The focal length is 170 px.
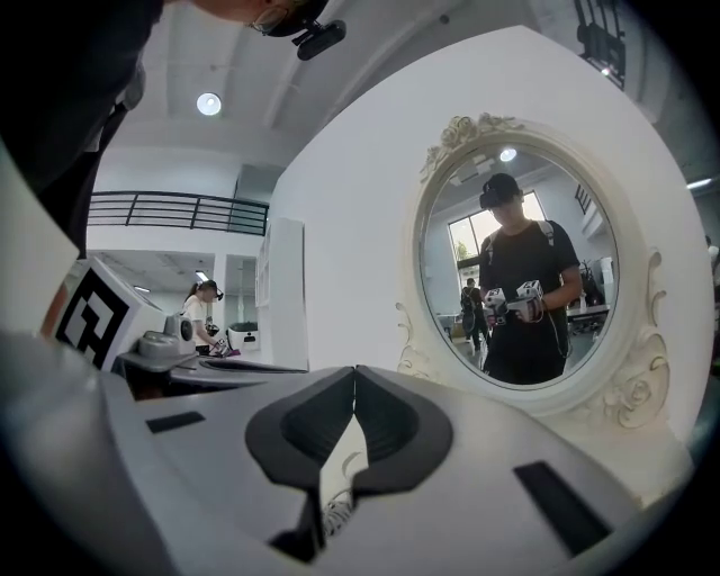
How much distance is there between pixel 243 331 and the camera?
204.5cm

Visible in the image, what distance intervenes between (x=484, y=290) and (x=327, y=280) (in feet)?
2.347

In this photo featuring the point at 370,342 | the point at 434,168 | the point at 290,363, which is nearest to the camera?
the point at 434,168

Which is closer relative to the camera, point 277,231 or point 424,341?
point 424,341

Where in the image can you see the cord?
(336, 510)

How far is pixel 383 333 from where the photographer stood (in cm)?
54.6

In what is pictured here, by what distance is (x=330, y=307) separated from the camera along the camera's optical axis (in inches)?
33.80

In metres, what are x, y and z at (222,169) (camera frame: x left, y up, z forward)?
(3.358, 2.797, 2.994)

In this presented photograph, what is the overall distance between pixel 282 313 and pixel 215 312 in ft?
8.041

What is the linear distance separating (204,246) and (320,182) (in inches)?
114.70

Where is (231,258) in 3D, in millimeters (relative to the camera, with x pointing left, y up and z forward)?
(2480, 489, 2809)

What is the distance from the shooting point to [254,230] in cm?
330.8

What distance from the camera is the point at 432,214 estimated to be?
42.7 cm

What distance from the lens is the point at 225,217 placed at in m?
2.931

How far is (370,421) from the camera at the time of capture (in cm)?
8.4

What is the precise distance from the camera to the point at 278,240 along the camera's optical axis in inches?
45.17

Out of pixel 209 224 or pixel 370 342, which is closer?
pixel 370 342

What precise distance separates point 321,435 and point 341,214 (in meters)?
0.848
